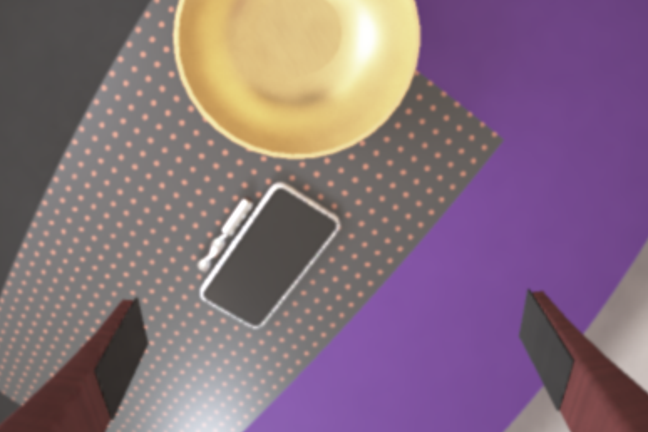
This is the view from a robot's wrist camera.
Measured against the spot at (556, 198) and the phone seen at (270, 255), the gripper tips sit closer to the phone seen at (270, 255).
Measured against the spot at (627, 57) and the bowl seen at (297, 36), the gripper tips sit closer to the bowl seen at (297, 36).
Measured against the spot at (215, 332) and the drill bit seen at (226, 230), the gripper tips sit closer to the drill bit seen at (226, 230).
